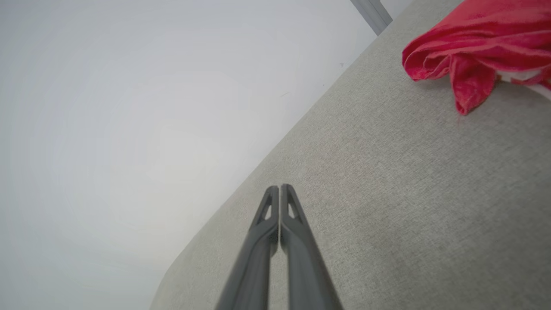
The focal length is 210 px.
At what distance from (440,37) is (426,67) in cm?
2.6

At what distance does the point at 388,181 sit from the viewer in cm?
18.8

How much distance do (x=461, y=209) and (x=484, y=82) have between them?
0.092 meters

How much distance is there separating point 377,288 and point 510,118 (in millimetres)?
152

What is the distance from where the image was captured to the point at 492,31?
120 millimetres

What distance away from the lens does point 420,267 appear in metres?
0.141

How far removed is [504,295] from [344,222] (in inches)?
4.47

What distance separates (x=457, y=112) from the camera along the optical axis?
0.170 m

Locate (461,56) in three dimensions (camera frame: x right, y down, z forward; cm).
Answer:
(12.8, -6.8, 13.9)

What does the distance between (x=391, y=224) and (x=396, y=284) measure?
43mm

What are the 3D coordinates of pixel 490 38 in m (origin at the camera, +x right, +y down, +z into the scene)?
(0.132, -0.071, 0.121)

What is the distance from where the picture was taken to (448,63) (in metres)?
0.155

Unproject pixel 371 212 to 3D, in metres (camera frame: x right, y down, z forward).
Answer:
(0.085, 0.051, 0.186)

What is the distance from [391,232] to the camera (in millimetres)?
165

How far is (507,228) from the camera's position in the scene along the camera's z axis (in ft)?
0.377

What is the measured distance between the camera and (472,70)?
14.5 centimetres

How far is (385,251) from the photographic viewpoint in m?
0.162
